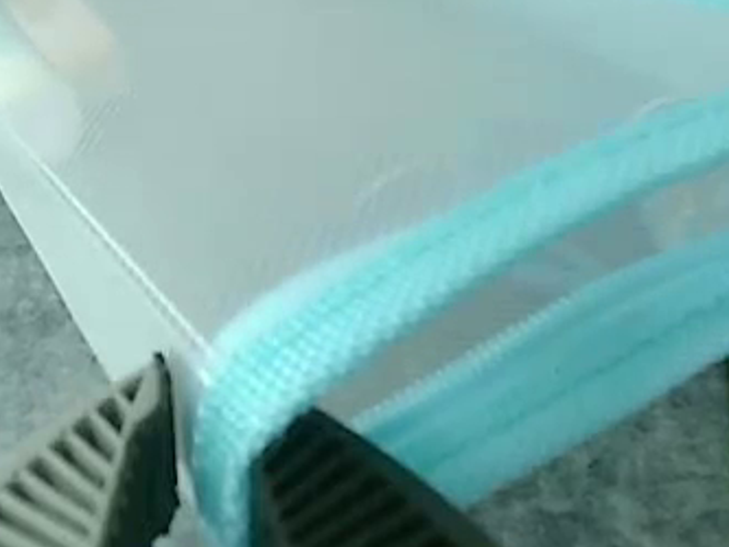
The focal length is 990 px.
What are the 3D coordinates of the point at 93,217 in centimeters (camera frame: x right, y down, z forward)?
(-4.6, -0.9, 16.3)

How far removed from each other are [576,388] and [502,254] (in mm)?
32

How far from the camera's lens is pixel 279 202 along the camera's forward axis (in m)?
0.162

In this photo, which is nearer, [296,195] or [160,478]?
[160,478]

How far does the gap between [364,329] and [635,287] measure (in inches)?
1.67

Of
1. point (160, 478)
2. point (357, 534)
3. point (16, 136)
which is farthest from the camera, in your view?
point (16, 136)

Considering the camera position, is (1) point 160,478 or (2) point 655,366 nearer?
(1) point 160,478

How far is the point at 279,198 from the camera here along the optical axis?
0.534ft

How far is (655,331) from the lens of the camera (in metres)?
0.137

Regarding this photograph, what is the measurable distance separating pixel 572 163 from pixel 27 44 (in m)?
0.145

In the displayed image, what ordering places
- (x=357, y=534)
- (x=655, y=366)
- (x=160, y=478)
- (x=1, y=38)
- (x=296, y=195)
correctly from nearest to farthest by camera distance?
1. (x=357, y=534)
2. (x=160, y=478)
3. (x=655, y=366)
4. (x=296, y=195)
5. (x=1, y=38)

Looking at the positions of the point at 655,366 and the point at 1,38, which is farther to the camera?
the point at 1,38

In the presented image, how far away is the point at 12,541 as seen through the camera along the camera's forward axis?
0.299ft

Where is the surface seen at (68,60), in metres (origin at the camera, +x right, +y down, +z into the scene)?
(-0.064, -0.046, 0.207)

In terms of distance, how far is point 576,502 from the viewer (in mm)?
201

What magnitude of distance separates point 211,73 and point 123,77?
18mm

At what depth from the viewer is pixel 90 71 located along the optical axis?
20.2 cm

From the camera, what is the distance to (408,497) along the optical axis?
0.319 ft

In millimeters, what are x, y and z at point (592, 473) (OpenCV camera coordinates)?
(45, 40, 205)

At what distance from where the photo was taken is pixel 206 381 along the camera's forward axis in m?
0.110

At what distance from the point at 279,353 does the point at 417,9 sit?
0.127m

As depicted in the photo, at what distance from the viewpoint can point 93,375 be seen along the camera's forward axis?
0.215 metres
